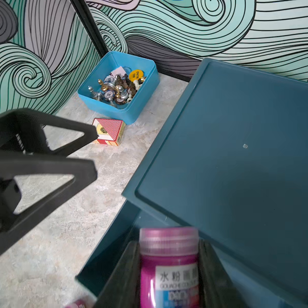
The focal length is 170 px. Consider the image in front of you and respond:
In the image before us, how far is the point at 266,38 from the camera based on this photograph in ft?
1.157

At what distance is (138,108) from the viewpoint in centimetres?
49.3

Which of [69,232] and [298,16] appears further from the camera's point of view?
[69,232]

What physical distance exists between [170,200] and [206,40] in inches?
16.75

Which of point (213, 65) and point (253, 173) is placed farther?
point (213, 65)

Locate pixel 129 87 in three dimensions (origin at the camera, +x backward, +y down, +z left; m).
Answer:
(-0.536, -0.190, 0.073)

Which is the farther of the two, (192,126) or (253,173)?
(192,126)

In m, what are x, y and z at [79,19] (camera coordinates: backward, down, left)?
(-0.594, -0.420, 0.249)

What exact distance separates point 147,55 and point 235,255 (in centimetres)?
60.2

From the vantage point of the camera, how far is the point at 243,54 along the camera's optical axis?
16.00 inches

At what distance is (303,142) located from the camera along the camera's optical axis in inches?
6.41

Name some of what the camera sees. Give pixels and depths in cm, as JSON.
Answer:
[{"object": "small card box", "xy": [109, 131], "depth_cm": 48.2}, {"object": "magenta paint can", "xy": [168, 263], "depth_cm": 7.5}]

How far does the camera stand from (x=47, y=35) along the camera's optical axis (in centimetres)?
54.6

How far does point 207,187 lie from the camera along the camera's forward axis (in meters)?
0.168

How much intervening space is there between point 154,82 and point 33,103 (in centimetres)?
40.1

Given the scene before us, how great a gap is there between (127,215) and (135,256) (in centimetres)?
14.4

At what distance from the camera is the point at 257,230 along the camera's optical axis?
0.144 meters

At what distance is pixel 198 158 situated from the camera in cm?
18.2
